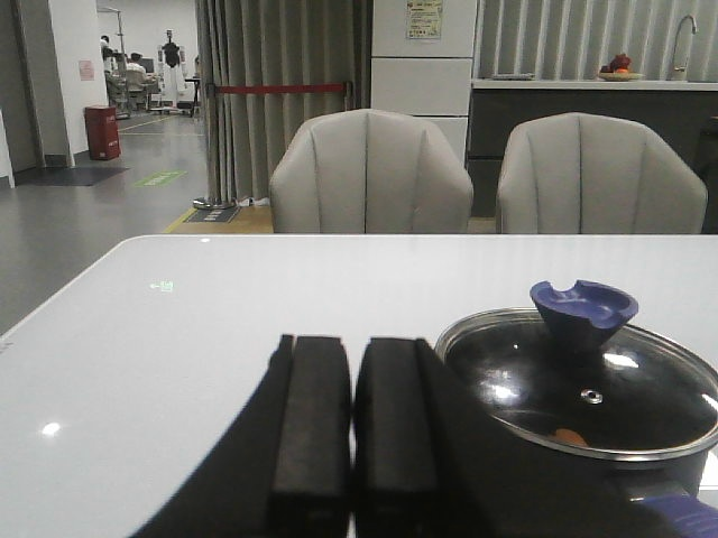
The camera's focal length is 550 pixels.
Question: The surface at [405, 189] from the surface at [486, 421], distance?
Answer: 1.288 m

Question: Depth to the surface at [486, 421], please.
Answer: 0.084 m

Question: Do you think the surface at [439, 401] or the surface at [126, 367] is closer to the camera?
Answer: the surface at [439, 401]

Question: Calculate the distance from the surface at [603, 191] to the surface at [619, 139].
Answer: 0.129 m

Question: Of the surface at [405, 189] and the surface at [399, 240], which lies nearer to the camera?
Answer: the surface at [399, 240]

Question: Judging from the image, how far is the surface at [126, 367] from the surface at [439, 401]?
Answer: 0.496 m

